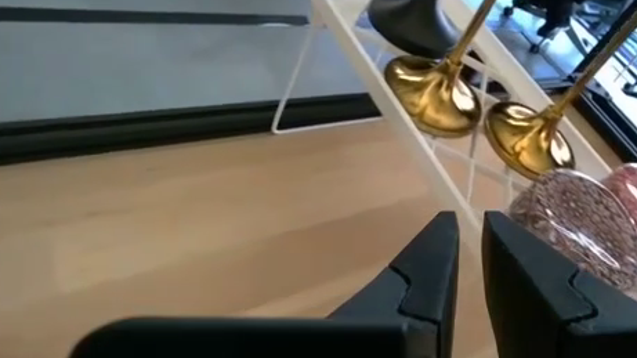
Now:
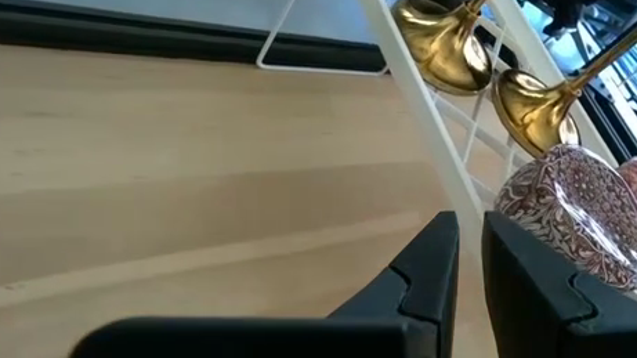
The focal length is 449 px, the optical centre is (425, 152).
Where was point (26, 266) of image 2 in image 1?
hidden
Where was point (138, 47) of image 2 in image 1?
[167, 138]
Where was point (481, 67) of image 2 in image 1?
[471, 105]
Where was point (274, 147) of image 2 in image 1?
[299, 205]
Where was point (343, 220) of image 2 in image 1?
[372, 261]
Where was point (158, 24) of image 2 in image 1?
[180, 114]
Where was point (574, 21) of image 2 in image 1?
[566, 20]
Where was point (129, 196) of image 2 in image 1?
[181, 274]
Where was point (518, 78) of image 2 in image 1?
[507, 108]
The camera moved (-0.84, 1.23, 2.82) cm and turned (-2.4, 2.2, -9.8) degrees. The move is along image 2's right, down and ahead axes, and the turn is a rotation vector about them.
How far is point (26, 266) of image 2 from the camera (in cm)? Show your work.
Same point in image 1: hidden, so can't triangulate
Estimated depth ≈ 21.6 cm
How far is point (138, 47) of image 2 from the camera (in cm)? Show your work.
Same point in image 1: (167, 138)
Lens distortion: small
With the camera's turn undone = (167, 138) rotated by (2.4, -2.2, 9.8) degrees = (150, 72)
Parallax in y = 72 - 47 = 25 px
Pixels from centre = 72 - 152 = -80 px
Depth = (focal length · move down - pixels from centre · move ahead) / parallax = (449 · 1.23 - (-80) · 2.82) / 25 = (552.27 - (-225.6)) / 25 = 777.87 / 25 = 31.1 cm
